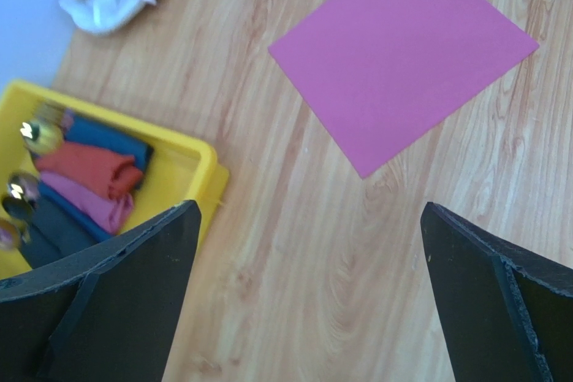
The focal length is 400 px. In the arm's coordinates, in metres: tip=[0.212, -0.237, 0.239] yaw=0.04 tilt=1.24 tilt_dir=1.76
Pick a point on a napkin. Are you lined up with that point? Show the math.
Napkin: pixel (396, 59)
Spot straight below the gripper: (418, 265)
Offset right in the picture ≈ -0.004 m
Offset up in the picture ≈ 0.203 m
Picture right, in the arm's axes = (cos(yaw), sin(yaw)) = (cos(0.04), sin(0.04)) = (0.999, 0.040)
Picture up, in the arm's axes = (-sin(yaw), cos(yaw)) = (-0.040, 0.999)
Move = offset right × picture right + offset up × picture up = -0.004 × (0.999, 0.040) + 0.203 × (-0.040, 0.999) = (-0.012, 0.203) m
Target = tip + move = (0.212, -0.237) + (-0.012, 0.203) = (0.200, -0.034) m
Length of the move = √((-0.012)² + 0.203²) = 0.203 m
Lined up (within 0.02 m)? 0.203 ≥ 0.02, so no
